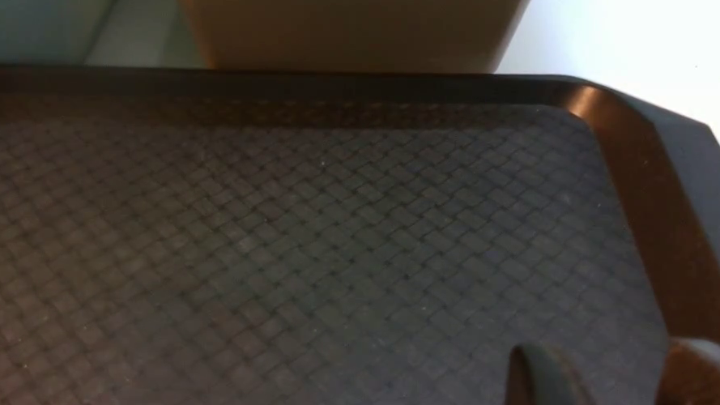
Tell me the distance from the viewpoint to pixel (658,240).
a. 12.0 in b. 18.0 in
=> a
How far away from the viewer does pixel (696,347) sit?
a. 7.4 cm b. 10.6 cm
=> b
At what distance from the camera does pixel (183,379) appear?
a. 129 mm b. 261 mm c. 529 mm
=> b
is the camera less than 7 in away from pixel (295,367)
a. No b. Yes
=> a
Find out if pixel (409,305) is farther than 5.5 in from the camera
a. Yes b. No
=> a
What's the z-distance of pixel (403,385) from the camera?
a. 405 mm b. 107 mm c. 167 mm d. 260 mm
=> d
